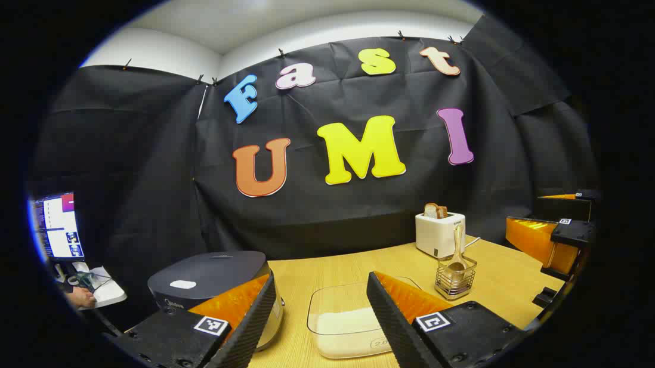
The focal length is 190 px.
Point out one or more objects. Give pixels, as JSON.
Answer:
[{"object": "button", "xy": [183, 284]}]

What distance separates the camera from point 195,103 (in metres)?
0.92

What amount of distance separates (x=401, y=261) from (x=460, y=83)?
949 mm

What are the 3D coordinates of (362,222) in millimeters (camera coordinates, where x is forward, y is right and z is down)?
(765, 147, 180)

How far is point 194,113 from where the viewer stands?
918mm

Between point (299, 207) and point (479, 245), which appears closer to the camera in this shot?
point (479, 245)

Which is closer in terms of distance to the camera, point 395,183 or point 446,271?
point 446,271

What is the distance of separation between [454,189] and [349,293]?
628 mm

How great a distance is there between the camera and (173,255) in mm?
659

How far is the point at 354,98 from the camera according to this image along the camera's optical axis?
78.8 cm

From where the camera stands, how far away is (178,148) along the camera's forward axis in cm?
81.1

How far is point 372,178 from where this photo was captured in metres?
0.76

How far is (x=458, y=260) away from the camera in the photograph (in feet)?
1.02

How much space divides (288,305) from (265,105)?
3.343 ft

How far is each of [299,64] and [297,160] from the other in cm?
66.3

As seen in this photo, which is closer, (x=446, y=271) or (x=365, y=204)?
(x=446, y=271)

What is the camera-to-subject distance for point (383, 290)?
0.11 meters

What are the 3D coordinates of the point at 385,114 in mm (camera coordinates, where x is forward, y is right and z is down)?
(746, 249, -343)
